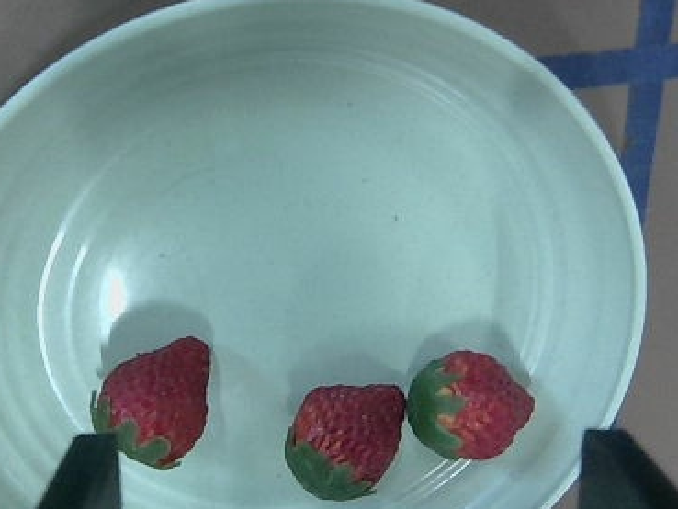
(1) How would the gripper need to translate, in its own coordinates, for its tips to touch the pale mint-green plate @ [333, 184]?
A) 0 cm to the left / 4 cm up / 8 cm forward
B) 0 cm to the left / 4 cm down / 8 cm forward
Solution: A)
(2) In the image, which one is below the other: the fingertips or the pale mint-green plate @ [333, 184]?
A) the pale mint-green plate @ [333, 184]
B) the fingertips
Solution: B)
